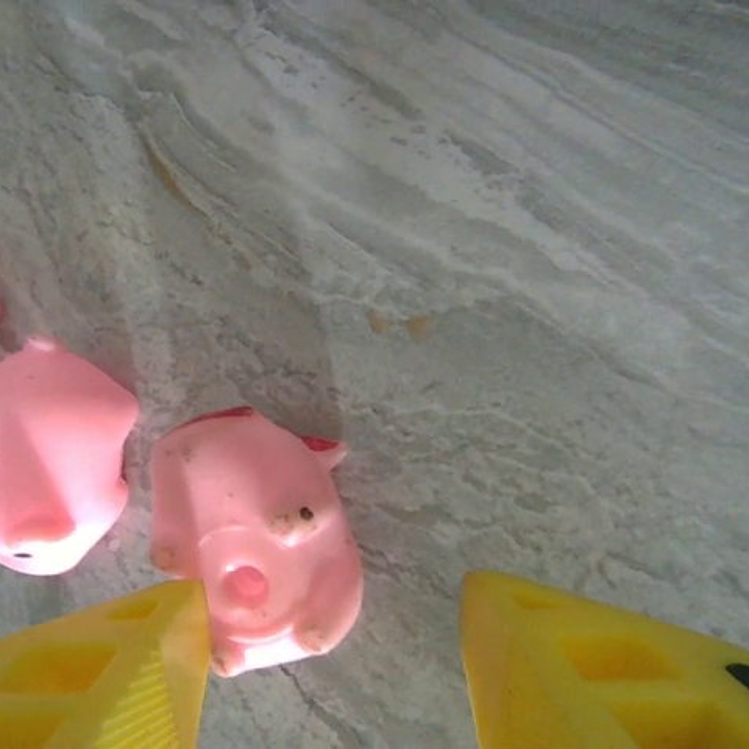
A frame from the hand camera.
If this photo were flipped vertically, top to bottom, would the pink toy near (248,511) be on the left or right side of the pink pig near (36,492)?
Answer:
right
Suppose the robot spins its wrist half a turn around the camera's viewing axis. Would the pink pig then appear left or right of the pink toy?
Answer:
right
